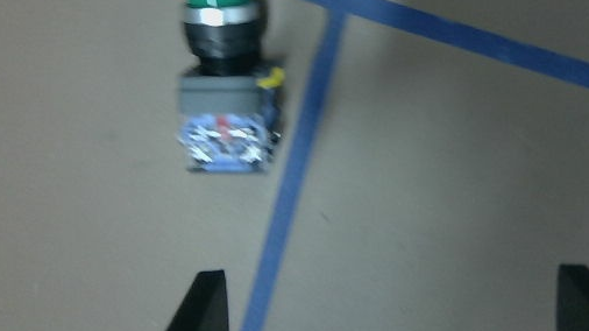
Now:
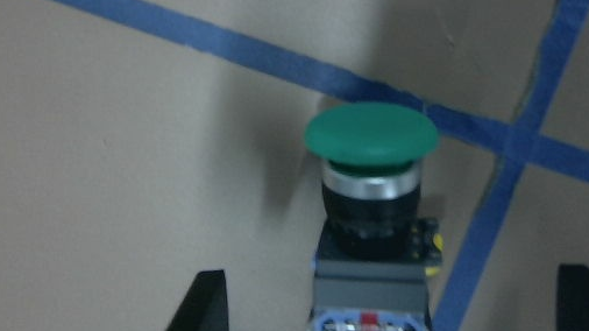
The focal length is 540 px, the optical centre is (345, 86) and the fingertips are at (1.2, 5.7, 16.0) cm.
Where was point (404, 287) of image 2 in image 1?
[246, 95]
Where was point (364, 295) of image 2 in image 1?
[217, 103]
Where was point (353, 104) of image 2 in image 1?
out of view
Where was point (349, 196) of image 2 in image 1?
[199, 23]
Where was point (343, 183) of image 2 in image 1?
[195, 15]
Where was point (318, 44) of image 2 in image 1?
out of view
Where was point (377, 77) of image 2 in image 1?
out of view
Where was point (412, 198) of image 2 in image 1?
[252, 29]
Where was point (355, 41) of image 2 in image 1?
out of view
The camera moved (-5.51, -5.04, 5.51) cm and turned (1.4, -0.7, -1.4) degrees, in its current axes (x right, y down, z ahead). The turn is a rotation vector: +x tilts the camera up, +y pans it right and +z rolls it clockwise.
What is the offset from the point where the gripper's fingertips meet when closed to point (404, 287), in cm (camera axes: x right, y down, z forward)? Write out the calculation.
Same point in image 1: (246, 95)
Lens distortion: small
With the camera's turn undone = (246, 95) rotated by (-1.4, 0.7, 1.4) degrees = (252, 106)
Shift in y = 106 − 287 = -181 px
Pixels from centre = 106 − 86 = 20 px
Depth = (focal length × move down − pixels from centre × move ahead) / shift = (540 × (-5.04) − 20 × 5.51) / (-181) = (-2721.6 − 110.2) / (-181) = -2831.8 / (-181) = 15.6 cm
Right of the camera = (x − centre x) × depth / focal length = (404 − 345) × 15.6 / 540 = 1.7 cm
Down from the camera = (y − centre y) × depth / focal length = (287 − 86) × 15.6 / 540 = 5.8 cm
Offset = (right, down, depth) − fingertips = (1.7, 5.8, 15.6) − (1.2, 5.7, 16.0) = (0.5, 0.1, -0.4) cm
Between the fingers? yes
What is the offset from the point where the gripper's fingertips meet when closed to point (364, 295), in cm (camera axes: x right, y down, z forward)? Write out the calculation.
Same point in image 1: (217, 103)
Lens distortion: small
With the camera's turn undone = (217, 103) rotated by (-1.4, 0.7, 1.4) degrees = (223, 113)
Shift in y = 113 − 295 = -182 px
Pixels from centre = 113 − 86 = 27 px
Depth = (focal length × move down − pixels from centre × move ahead) / shift = (540 × (-5.04) − 27 × 5.51) / (-182) = (-2721.6 − 148.77) / (-182) = -2870.37 / (-182) = 15.8 cm
Right of the camera = (x − centre x) × depth / focal length = (364 − 345) × 15.8 / 540 = 0.6 cm
Down from the camera = (y − centre y) × depth / focal length = (295 − 86) × 15.8 / 540 = 6.1 cm
Offset = (right, down, depth) − fingertips = (0.6, 6.1, 15.8) − (1.2, 5.7, 16.0) = (-0.6, 0.4, -0.2) cm
Between the fingers? yes
